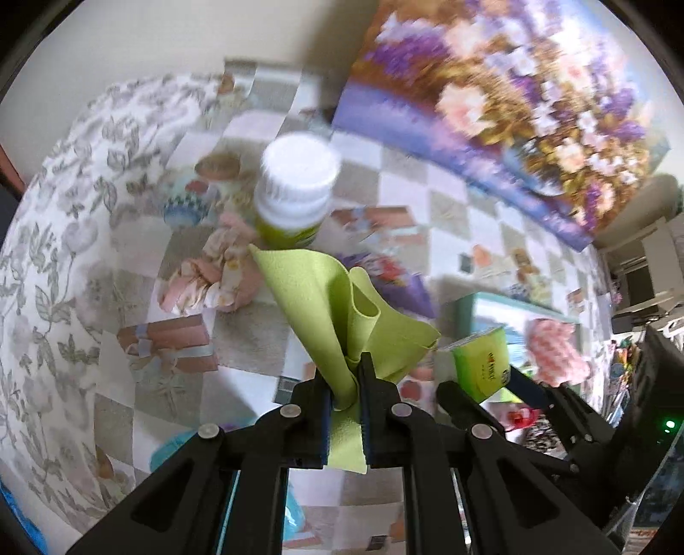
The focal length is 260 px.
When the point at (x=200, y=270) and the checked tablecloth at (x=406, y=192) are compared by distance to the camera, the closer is the point at (x=200, y=270).
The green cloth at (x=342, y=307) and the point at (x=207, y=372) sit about 0.147 m from each other.
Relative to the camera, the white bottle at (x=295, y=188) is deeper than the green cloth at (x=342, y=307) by 0.026 m.
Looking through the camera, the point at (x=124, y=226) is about 0.196 m away.
